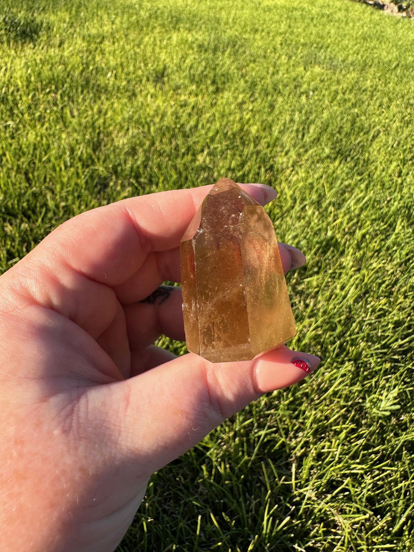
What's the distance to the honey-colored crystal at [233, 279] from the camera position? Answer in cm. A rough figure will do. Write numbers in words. Twenty centimetres
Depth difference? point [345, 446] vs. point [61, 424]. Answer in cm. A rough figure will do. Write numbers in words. Six centimetres
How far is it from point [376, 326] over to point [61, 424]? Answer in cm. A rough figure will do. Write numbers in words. Sixteen centimetres
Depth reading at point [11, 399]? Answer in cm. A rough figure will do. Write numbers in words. Eighteen centimetres
